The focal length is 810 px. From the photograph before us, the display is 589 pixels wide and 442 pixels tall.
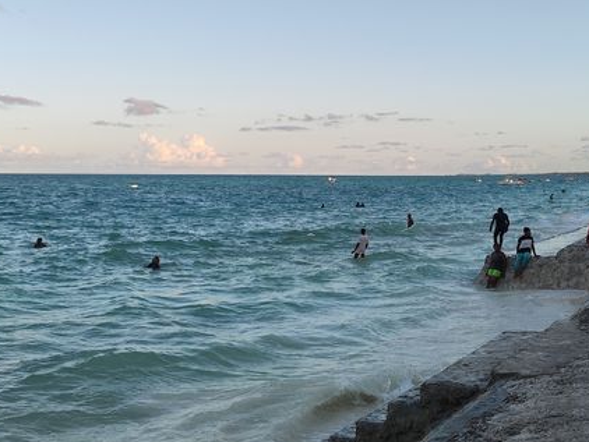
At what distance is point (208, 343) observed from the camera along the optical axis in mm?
14598

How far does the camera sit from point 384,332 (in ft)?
51.0

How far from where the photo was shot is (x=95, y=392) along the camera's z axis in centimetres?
1120

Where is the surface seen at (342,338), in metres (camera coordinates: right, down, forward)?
(0.91, 2.18, 15.09)

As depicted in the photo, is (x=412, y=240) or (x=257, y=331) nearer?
(x=257, y=331)

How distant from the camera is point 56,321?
1756 cm

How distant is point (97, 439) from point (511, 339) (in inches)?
181

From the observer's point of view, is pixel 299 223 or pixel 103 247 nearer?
pixel 103 247

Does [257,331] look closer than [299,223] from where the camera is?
Yes

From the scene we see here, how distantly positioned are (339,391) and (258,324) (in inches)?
265

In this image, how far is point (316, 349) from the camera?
1410 cm

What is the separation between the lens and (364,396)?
1024 cm

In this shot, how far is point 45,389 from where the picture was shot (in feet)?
37.4

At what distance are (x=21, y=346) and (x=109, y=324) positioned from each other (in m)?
2.36

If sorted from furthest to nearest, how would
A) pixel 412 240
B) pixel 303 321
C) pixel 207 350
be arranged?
1. pixel 412 240
2. pixel 303 321
3. pixel 207 350

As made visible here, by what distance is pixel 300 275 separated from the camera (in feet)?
86.0

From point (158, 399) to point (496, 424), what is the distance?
655 cm

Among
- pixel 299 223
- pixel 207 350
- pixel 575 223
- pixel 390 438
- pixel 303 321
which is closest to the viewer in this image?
pixel 390 438

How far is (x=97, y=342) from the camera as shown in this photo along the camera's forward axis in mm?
14850

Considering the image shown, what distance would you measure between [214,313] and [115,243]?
70.0 ft

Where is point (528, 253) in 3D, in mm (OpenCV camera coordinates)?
(6136, 849, 20890)

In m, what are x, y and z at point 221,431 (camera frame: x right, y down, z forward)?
(-0.79, 2.33, 9.09)

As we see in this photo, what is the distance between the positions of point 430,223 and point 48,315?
35721 mm
